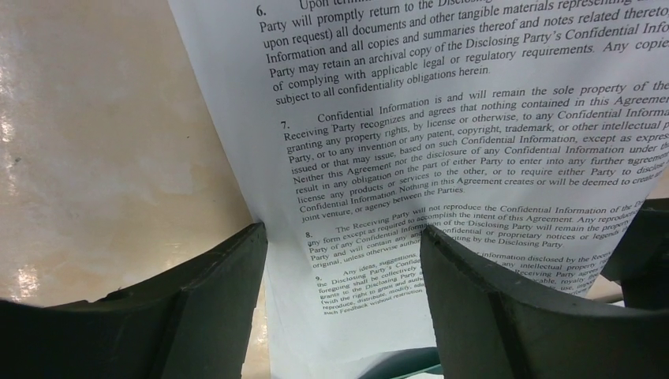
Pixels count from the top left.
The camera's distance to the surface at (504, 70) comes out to 123 millimetres.
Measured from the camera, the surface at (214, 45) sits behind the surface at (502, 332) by 35 millimetres.
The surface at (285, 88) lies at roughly 117 millimetres from the camera.
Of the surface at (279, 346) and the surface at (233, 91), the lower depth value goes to the surface at (233, 91).
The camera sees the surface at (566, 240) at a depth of 161 millimetres.
